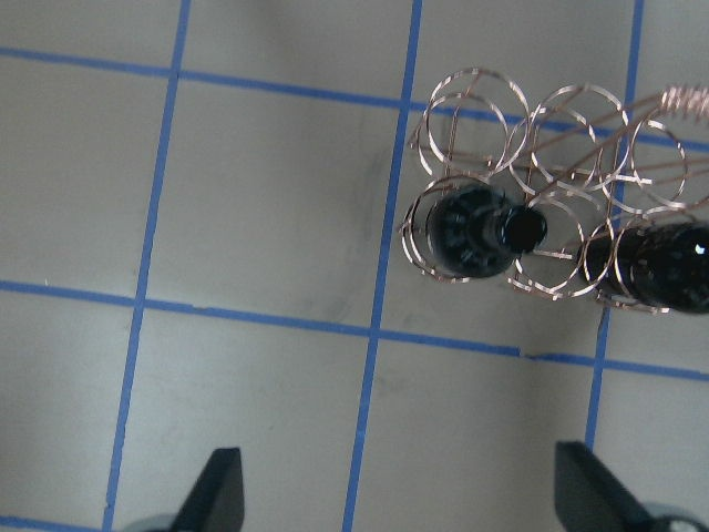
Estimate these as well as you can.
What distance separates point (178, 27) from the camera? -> That's 0.535 m.
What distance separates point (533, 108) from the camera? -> That's 0.542 m.
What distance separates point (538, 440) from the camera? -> That's 0.535 m.
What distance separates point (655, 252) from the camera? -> That's 0.398 m.
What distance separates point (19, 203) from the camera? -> That's 0.529 m.
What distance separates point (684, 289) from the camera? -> That's 0.374 m.
